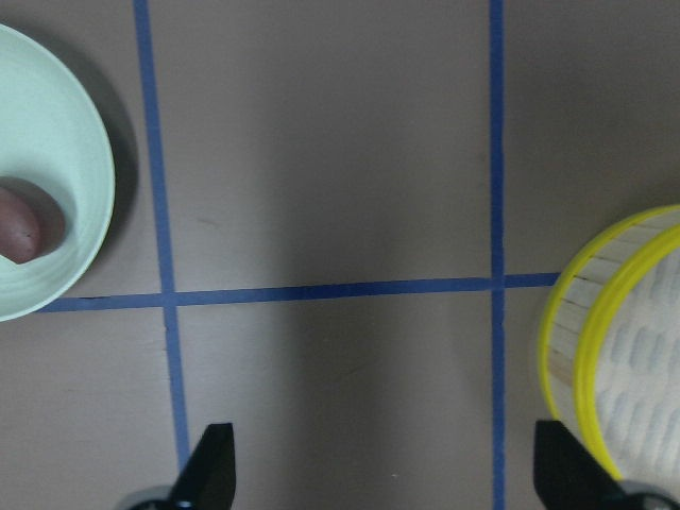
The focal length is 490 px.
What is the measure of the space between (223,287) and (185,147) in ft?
0.339

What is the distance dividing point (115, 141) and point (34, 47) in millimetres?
72

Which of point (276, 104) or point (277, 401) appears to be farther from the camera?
point (277, 401)

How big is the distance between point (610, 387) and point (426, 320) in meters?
0.135

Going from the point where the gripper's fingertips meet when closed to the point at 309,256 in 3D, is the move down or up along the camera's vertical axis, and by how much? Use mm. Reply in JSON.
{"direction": "up", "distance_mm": 57}

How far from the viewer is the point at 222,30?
33.7 centimetres

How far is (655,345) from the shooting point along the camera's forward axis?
0.342 m

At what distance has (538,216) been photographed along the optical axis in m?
0.361

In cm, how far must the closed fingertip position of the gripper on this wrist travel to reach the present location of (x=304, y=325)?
20.9

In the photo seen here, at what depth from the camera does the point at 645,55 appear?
35.0 centimetres

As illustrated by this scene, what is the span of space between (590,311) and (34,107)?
0.394 m

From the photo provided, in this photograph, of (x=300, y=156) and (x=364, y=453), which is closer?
(x=300, y=156)

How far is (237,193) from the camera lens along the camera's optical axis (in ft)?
1.153

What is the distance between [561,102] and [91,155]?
332 millimetres

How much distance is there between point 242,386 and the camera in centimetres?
36.9

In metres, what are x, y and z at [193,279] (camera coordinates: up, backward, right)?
(-0.019, -0.358, -0.110)

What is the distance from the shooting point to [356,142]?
1.149ft

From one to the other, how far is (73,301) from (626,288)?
1.226 feet

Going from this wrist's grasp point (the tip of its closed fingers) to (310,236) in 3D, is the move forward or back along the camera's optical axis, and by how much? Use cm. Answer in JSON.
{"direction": "forward", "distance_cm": 19.7}

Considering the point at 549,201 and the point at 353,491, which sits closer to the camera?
the point at 549,201

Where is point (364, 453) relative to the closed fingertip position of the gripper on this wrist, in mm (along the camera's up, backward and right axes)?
(-95, -219, 4)

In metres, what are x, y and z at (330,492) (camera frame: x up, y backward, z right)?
(-0.186, -0.383, -0.011)

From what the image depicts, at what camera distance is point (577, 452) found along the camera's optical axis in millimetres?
125

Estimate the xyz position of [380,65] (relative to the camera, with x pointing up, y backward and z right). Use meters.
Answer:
(0.132, -0.344, 0.025)

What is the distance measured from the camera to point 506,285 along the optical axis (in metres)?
0.366
